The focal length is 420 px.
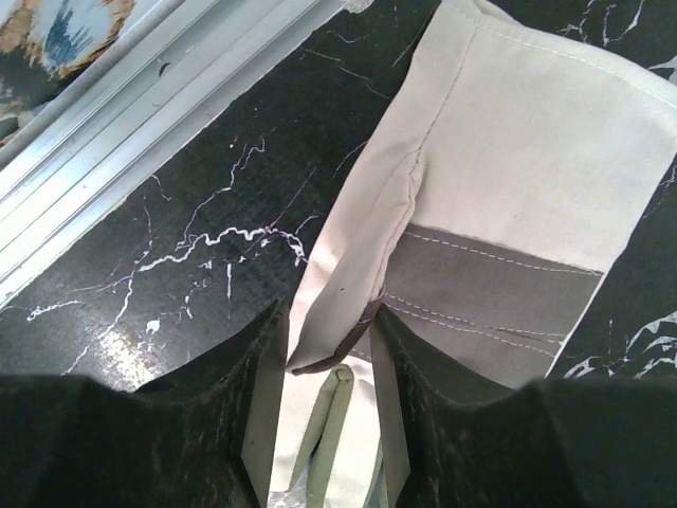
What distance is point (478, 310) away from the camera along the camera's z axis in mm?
193

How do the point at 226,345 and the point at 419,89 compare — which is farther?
the point at 419,89

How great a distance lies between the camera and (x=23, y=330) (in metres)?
0.201

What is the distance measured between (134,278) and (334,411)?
0.116 meters

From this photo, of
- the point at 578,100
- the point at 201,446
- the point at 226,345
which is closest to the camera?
the point at 201,446

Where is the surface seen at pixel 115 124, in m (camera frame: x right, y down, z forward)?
(-0.106, -0.066, 0.203)

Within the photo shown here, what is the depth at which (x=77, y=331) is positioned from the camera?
7.96 inches

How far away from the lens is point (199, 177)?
0.614 ft

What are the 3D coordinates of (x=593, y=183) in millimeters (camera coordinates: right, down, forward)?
(115, -32, 180)

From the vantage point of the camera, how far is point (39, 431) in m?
0.031

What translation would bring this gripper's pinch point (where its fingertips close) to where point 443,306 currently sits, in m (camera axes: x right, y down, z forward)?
(0.053, 0.004, 0.043)

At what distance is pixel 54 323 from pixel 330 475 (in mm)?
157

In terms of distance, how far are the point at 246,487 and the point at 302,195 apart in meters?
0.133

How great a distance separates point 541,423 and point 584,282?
0.617 feet

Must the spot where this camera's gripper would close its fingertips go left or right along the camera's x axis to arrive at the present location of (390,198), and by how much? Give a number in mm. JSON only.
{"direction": "right", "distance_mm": 25}

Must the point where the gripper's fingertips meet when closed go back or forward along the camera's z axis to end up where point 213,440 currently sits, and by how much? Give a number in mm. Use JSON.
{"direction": "back", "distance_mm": 92}

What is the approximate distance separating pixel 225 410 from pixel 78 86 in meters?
0.221

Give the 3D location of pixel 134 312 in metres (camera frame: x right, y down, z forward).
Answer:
(-0.095, 0.027, 0.201)

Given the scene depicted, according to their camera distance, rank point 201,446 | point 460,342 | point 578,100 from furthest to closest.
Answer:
1. point 460,342
2. point 578,100
3. point 201,446

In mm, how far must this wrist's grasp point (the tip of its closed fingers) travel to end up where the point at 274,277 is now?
57

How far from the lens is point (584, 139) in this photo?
17.5cm

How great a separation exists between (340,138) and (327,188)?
0.023 metres

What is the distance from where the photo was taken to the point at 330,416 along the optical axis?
205 mm

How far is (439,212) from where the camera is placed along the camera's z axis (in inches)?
6.99

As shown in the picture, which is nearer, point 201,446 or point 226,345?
point 201,446

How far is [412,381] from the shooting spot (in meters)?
0.078

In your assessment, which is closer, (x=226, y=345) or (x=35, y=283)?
(x=226, y=345)
